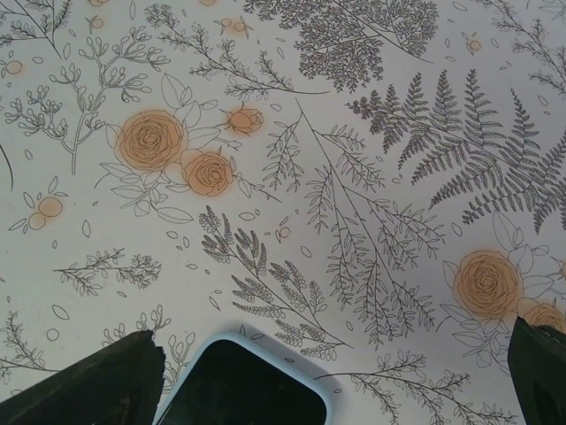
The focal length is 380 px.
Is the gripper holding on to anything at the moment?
No, its two dark fingers are apart with nothing gripped between them.
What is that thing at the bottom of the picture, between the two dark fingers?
It looks like a phone with a dark screen and a pale blue edge.
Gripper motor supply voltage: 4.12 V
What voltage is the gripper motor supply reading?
4.12 V
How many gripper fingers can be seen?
Two fingers.
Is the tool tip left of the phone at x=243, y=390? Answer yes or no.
No
